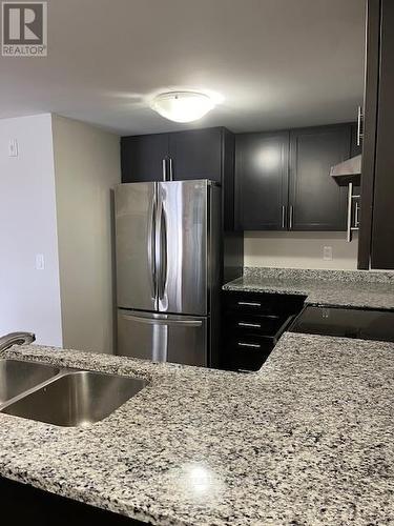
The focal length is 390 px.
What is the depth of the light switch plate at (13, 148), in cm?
300.6
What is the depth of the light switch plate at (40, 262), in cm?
301.6
